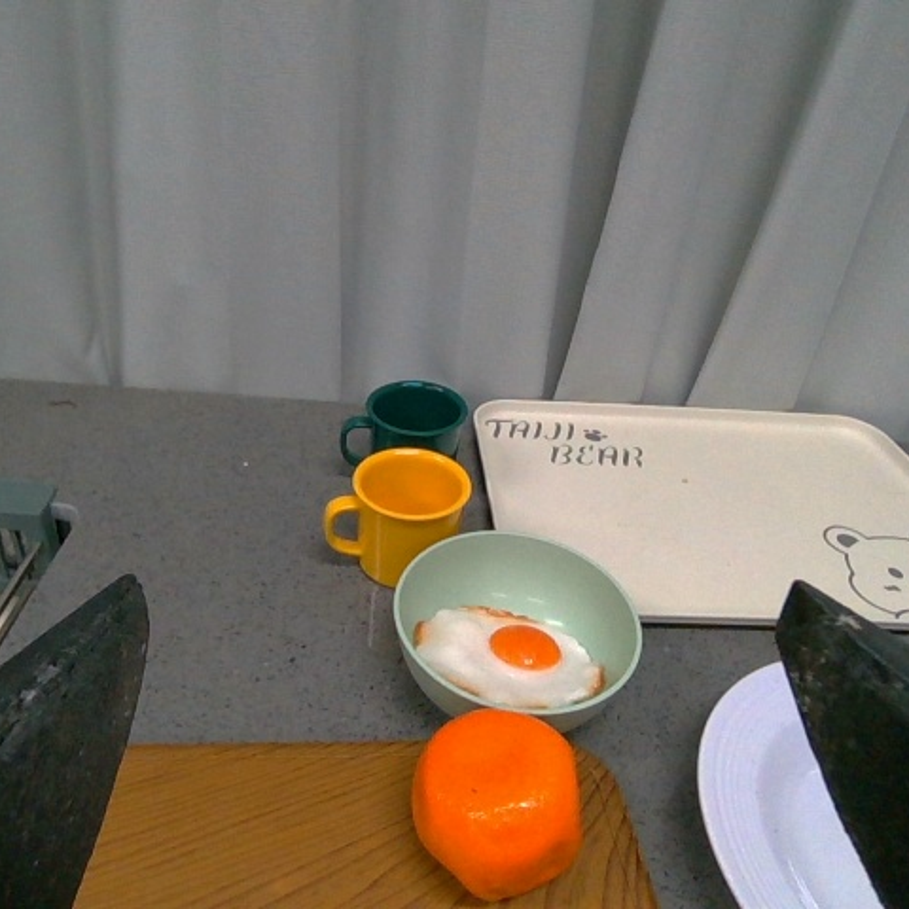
> How much further along its pointing direction must the tool tip go to reach the level of the plate near column 769, row 872? I need it in cm.
11.5 cm
> How much further along its pointing direction must the tool tip go to reach the level of the orange near column 495, row 777? I need it in cm.
12.6 cm
> Gripper-to-orange near column 495, row 777 alignment offset, please. I need it in cm.
3.5 cm to the right; 20.0 cm down
> to reach the plate near column 769, row 872 do the jaws go right?
yes
